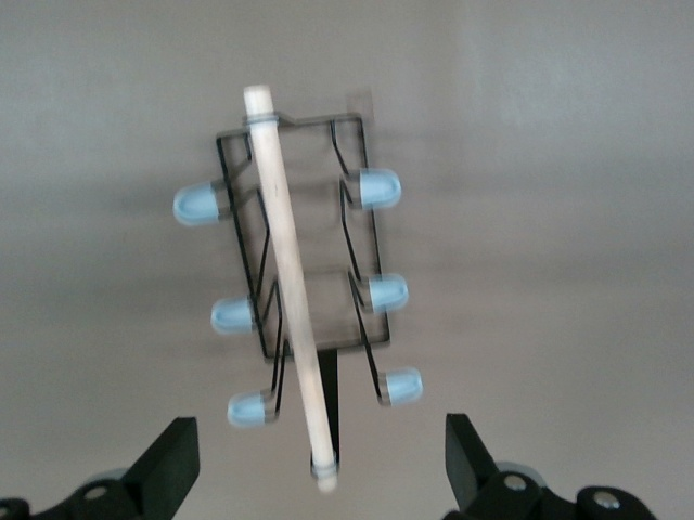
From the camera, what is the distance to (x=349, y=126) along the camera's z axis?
0.383m

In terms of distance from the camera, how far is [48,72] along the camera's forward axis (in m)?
0.358

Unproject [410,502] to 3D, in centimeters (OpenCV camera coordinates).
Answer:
(7.3, 29.1, 51.1)

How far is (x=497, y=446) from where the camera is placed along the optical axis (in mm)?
493

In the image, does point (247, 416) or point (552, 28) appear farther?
point (552, 28)

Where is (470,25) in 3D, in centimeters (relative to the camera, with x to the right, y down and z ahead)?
(10.4, -20.9, 36.3)

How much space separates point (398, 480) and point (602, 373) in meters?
0.266

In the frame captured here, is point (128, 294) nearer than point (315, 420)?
No

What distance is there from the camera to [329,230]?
0.410 meters

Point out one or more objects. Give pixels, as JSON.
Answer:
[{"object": "holder", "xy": [308, 260]}]

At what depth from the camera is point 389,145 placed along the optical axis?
38.9 cm

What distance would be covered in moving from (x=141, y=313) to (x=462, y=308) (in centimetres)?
33.1

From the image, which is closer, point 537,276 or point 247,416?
point 247,416

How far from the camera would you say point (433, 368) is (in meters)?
0.459

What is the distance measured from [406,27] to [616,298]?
348mm

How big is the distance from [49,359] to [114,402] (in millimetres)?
80

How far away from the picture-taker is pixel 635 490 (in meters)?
0.522

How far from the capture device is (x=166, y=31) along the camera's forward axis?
354 millimetres
